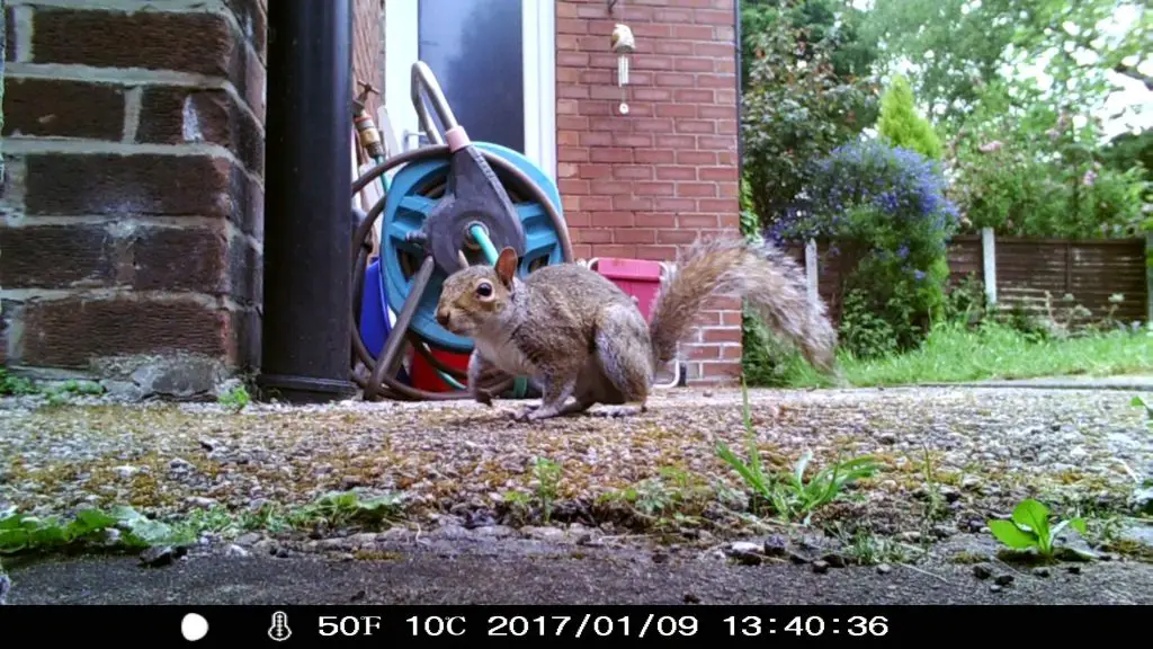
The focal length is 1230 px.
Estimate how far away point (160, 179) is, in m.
1.913
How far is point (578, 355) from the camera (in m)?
2.178
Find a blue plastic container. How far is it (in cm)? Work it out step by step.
Position in the image: (376, 316)
Edges: (368, 266), (399, 380)
Apparent size = √((399 - 368)² + (380 - 266)²) = 118 px
Real size ≈ 27.7 cm
Depth = focal length · real size / apparent size = 1230 · 27.7 / 118 = 288.7 cm
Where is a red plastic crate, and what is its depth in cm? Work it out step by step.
Position in the image: (633, 277)
Edges: (596, 258), (657, 291)
Apparent size = √((657 - 596)² + (291 - 258)²) = 69 px
Real size ≈ 17.2 cm
Depth = focal length · real size / apparent size = 1230 · 17.2 / 69 = 306.6 cm
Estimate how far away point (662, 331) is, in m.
2.314
